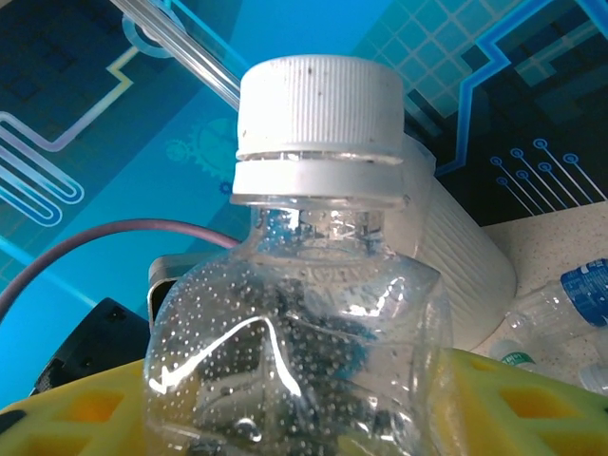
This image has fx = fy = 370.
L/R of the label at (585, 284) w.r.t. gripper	Right
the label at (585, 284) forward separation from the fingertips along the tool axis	25.4 centimeters
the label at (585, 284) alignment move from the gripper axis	Right 29.0 centimeters, down 14.7 centimeters
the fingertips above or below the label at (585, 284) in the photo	Below
